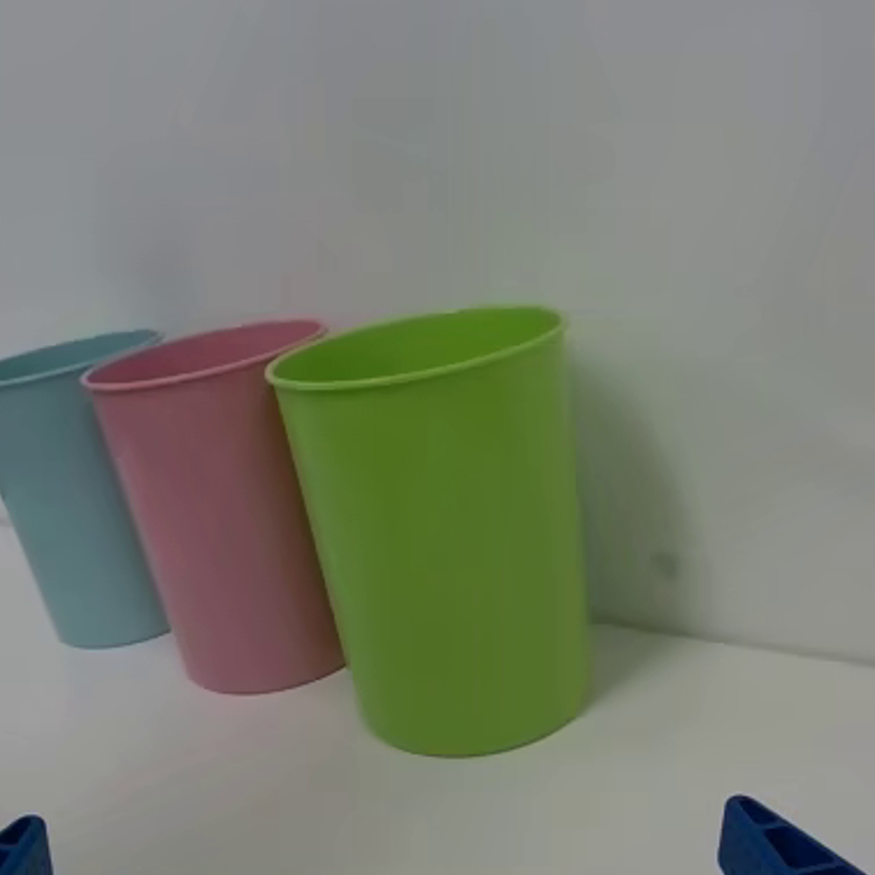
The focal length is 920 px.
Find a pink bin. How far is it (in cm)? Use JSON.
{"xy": [203, 453], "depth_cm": 56.1}
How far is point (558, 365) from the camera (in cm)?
46.8
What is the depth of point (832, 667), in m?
0.544
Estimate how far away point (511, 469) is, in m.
0.464
